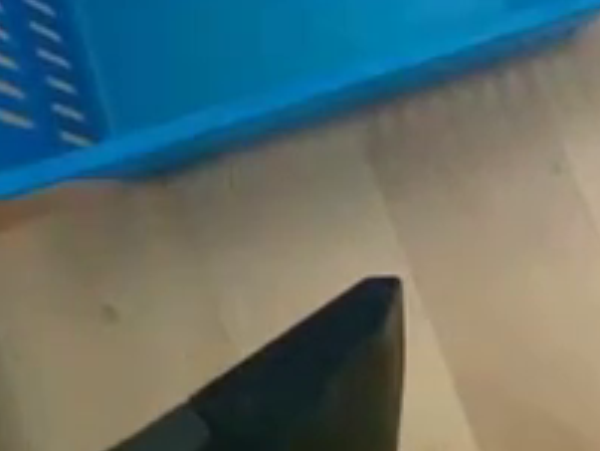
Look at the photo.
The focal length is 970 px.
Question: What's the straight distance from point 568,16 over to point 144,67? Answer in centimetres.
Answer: approx 11.5 cm

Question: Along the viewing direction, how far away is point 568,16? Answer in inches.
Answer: Around 7.4 in.

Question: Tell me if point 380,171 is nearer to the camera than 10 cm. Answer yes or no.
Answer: no

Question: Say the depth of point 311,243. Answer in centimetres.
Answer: 24.5 cm from the camera.

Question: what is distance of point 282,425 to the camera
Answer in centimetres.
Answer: 7.2 cm from the camera.

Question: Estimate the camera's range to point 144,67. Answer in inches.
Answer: Estimated at 10.1 in.

